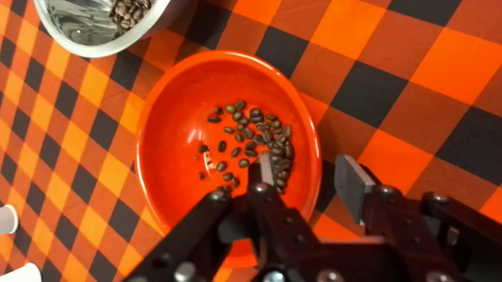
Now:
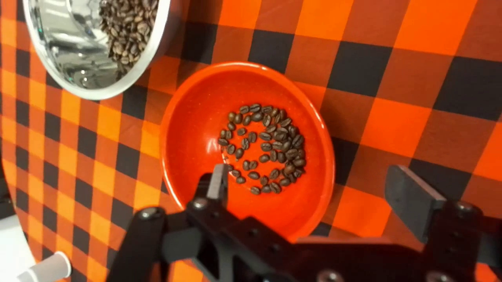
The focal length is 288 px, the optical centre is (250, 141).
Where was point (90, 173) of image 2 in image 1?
[61, 132]
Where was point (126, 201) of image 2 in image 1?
[91, 170]
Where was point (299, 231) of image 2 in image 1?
hidden
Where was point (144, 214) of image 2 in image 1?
on the gripper
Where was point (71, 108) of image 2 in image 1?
[59, 60]
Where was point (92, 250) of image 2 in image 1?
[44, 212]
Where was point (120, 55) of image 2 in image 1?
[122, 18]
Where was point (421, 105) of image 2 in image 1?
[424, 149]
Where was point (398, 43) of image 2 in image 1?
[415, 78]
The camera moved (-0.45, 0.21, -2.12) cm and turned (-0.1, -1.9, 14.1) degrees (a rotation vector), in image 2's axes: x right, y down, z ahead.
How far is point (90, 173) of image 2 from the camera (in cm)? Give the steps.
In image 1: (61, 132)
Lens distortion: small
Corrected for the turn = (61, 132) rotated by (0.1, 1.9, -14.1) degrees = (78, 176)
Parallax in x = 78 - 90 = -12 px
Pixels from centre = 78 - 250 = -172 px
Depth = (focal length * move right - pixels from centre * move ahead) / parallax = (288 * (-0.45) - (-172) * (-2.12)) / (-12) = (-129.6 - 364.64) / (-12) = -494.24 / (-12) = 41.2 cm
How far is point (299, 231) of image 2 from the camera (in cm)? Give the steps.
In image 1: hidden, so can't triangulate
Depth by eye ~ 22.7 cm
